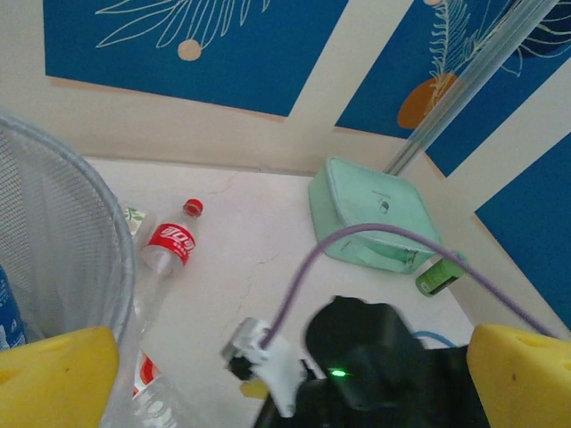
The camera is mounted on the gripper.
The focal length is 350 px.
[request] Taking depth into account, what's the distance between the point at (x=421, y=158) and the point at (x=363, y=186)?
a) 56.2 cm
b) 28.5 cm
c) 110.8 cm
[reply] b) 28.5 cm
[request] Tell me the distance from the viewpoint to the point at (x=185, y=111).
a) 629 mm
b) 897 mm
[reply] a) 629 mm
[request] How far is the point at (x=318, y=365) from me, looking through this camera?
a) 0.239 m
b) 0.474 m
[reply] a) 0.239 m
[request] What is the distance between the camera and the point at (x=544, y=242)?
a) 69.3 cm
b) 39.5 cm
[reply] a) 69.3 cm
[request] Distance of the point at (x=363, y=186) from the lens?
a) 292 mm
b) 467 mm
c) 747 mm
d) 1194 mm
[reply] c) 747 mm
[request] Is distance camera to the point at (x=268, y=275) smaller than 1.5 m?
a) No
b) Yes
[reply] b) Yes
